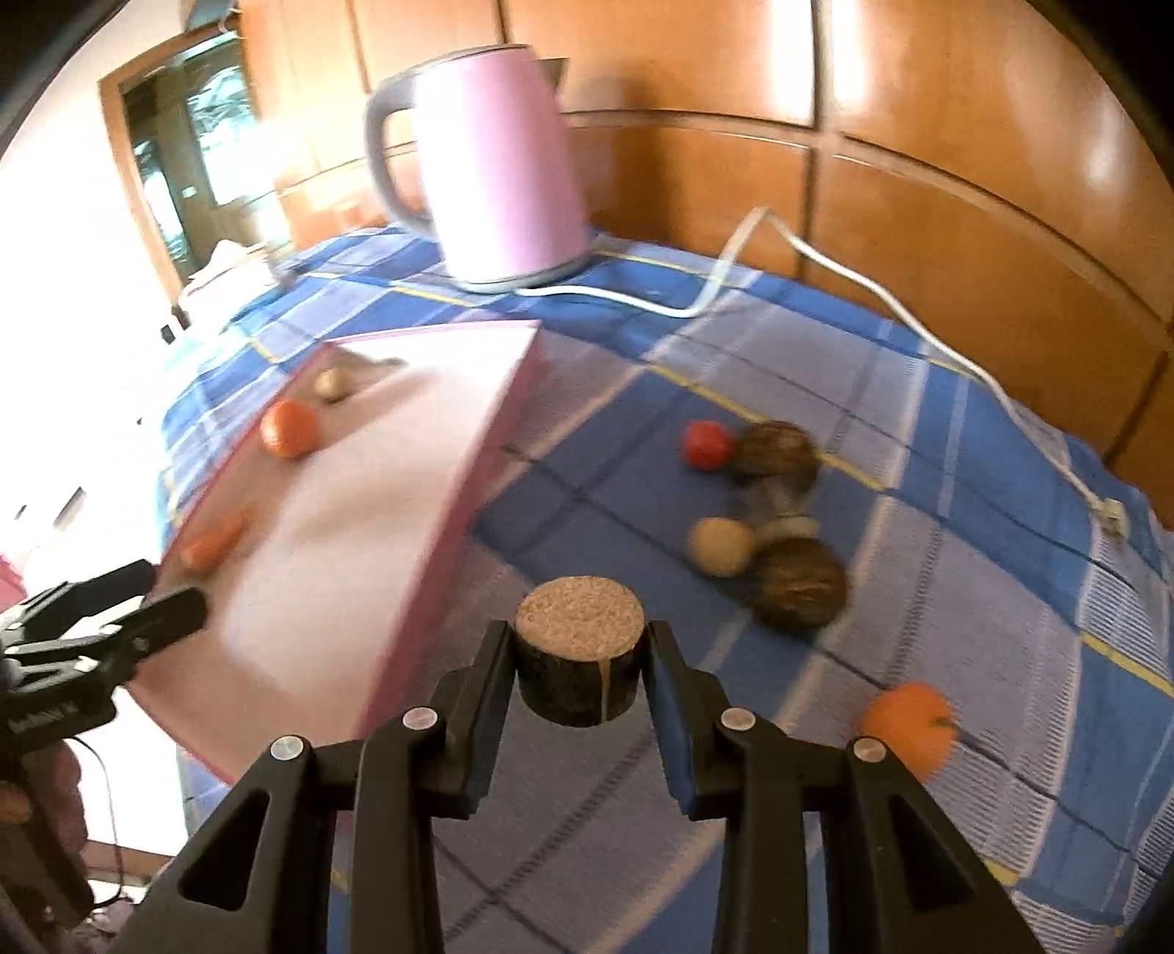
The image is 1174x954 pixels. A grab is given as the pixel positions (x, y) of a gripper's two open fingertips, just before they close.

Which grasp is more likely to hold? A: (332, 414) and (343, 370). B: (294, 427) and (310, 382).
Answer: A

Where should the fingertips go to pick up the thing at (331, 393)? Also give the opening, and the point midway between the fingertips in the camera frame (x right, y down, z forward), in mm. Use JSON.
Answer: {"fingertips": [[313, 412], [353, 370]], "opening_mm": 50, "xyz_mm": [-183, -91, 294]}

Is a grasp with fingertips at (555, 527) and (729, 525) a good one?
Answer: No

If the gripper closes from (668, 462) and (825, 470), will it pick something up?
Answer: Yes

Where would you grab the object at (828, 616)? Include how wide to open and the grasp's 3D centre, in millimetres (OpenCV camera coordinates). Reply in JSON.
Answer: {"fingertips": [[668, 519], [823, 524]], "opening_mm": 76, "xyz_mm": [79, 4, 196]}

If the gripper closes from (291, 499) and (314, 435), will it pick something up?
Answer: No

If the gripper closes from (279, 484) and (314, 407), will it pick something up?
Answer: Yes

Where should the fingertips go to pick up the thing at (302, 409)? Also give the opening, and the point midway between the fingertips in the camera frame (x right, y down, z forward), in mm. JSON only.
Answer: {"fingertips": [[266, 452], [334, 427]], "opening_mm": 56, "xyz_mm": [-185, -48, 256]}

